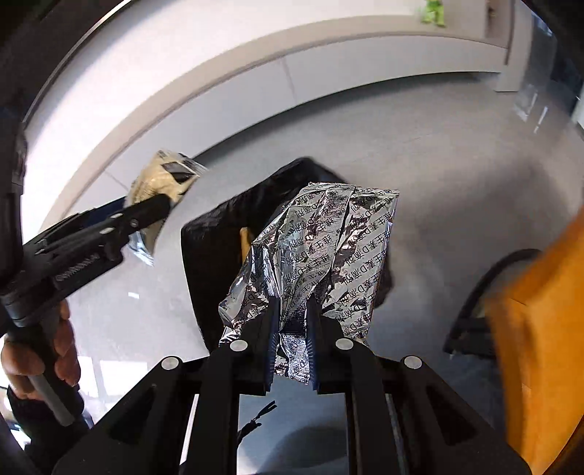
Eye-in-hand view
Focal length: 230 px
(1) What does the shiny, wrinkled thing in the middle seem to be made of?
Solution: Thin metallic foil or film
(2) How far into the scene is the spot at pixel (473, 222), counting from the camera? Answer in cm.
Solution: The spot at pixel (473, 222) sits about 48.3 cm away.
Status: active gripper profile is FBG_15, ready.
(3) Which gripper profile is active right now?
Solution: The active gripper profile is FBG_15.
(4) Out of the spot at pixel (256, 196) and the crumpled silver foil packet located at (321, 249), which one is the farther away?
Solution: It would be the spot at pixel (256, 196).
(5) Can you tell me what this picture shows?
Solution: A gripper's dark jaws reach toward a crinkled, shiny item lying over something black on a pale surface, with another handheld device at the left and an orange object at the right.
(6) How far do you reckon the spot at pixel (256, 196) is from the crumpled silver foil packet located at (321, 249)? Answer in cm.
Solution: My estimate is 38.4 cm.
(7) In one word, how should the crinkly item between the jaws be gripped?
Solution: Gently
